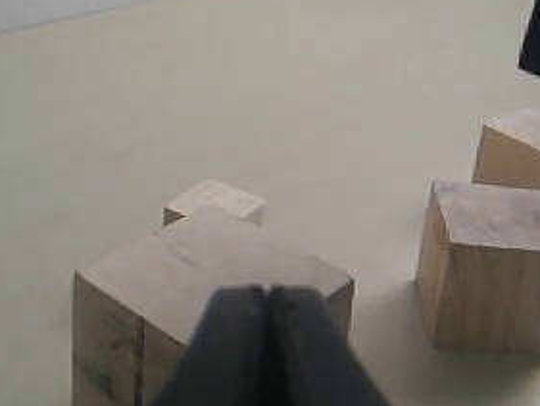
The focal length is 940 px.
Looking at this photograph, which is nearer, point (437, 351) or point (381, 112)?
point (437, 351)

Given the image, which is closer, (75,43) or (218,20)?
(75,43)

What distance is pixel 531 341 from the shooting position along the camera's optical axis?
1.557ft

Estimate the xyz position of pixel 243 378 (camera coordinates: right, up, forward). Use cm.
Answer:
(-0.3, -1.7, 9.4)

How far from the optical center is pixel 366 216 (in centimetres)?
58.2

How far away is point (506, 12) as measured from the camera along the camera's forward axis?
0.943 metres

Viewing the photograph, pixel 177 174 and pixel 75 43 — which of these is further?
pixel 75 43

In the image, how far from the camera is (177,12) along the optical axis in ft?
2.866

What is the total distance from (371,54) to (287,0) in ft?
0.482

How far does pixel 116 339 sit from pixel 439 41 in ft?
1.862

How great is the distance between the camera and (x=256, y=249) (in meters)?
0.401

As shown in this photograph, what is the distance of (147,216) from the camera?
1.853 feet

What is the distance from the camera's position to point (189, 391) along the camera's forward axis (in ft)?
0.298

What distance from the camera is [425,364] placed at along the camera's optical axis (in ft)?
1.533

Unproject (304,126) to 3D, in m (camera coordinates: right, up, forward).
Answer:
(0.025, 0.056, 0.684)

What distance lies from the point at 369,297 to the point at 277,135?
0.191 metres

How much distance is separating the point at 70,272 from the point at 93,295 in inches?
5.72

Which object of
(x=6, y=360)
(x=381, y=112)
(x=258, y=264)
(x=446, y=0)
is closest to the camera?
(x=258, y=264)

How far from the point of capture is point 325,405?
0.293ft

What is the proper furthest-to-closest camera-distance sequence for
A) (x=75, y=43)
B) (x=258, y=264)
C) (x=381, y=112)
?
(x=75, y=43) > (x=381, y=112) > (x=258, y=264)

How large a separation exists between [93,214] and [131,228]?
0.088 ft

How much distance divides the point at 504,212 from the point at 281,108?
10.52 inches

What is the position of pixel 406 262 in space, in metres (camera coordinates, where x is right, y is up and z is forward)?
(0.077, -0.033, 0.540)
